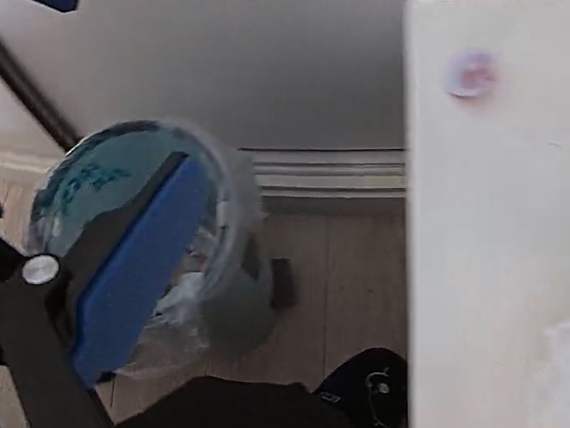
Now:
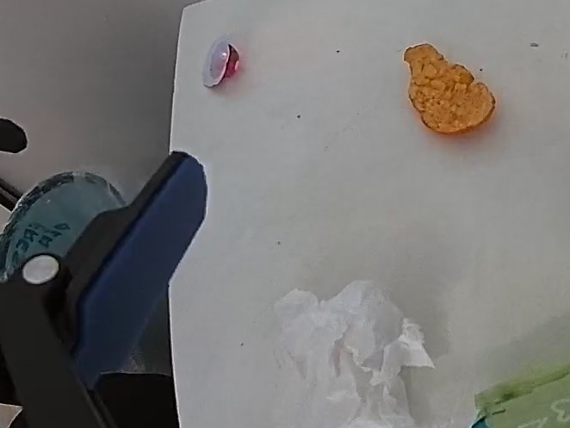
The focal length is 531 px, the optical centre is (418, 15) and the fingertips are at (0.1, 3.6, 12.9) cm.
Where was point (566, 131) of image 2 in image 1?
out of view
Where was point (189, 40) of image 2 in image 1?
[424, 40]
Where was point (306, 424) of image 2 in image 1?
out of view
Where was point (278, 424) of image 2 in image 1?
out of view
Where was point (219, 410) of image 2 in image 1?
[468, 425]
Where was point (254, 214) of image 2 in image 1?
[510, 235]
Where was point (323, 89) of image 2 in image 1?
out of view
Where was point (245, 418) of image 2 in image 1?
out of view
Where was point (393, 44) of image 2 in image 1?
out of view
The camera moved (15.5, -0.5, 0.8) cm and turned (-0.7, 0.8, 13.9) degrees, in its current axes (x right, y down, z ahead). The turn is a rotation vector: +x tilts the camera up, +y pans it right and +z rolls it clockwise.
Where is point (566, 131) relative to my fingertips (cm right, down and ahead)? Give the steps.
Same point in image 1: out of view, so can't triangulate
Estimated depth ~ 25.2 cm
Right of the camera ~ 7.4 cm
Down from the camera ~ 5.7 cm
Offset = (right, down, depth) - fingertips = (7.4, 5.7, 25.2) - (0.1, 3.6, 12.9) = (7.3, 2.1, 12.3) cm
If I closed now, would that point be between the fingertips? no
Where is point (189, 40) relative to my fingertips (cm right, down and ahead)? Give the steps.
Same point in image 1: (424, 40)
Lens distortion: large, but it has little effect on this depth
With the camera's turn undone = (424, 40) rotated by (0.7, -0.8, -13.9) degrees = (422, 32)
Parallax in x = 422 - 189 = 233 px
Pixels from centre = 422 - 418 = 4 px
Depth = (focal length * move right - pixels from centre * move ahead) / parallax = (531 * 15.5 - 4 * 0.8) / 233 = (8230.5 - 3.2) / 233 = 8227.3 / 233 = 35.3 cm
Right of the camera ~ -16.3 cm
Down from the camera ~ 1.7 cm
Offset = (right, down, depth) - fingertips = (-16.3, 1.7, 35.3) - (0.1, 3.6, 12.9) = (-16.4, -1.9, 22.4) cm
If I closed now, would that point be between the fingertips? no
